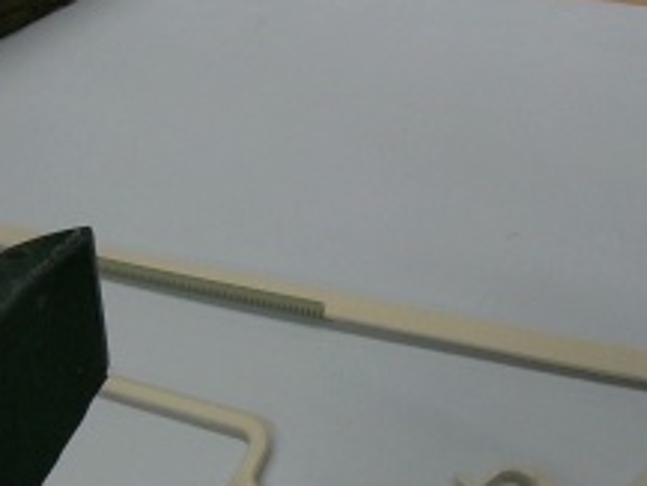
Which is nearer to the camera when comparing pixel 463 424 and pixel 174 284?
pixel 463 424

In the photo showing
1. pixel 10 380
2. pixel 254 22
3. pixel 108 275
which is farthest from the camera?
pixel 254 22

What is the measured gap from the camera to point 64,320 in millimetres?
82

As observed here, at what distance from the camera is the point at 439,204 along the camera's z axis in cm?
28.4

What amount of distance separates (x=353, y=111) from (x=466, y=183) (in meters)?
0.09

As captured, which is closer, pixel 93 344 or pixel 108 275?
pixel 93 344

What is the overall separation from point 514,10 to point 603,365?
0.883 ft

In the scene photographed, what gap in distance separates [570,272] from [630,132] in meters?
0.10

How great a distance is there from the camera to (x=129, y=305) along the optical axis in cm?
27.1

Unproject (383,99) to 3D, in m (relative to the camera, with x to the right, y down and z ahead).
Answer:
(0.033, -0.079, 0.351)

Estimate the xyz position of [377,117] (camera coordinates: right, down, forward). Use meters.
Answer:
(0.029, -0.066, 0.339)

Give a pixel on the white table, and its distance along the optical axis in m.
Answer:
(496, 102), 0.332 m

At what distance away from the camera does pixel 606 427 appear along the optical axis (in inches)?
7.83

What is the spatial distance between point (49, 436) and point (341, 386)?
6.09 inches

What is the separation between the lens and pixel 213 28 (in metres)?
0.45

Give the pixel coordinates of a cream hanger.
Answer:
[436,332]

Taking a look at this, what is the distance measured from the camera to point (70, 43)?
46.8 centimetres

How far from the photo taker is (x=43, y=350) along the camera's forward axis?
77 mm

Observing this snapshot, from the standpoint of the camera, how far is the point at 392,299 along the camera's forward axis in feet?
0.82
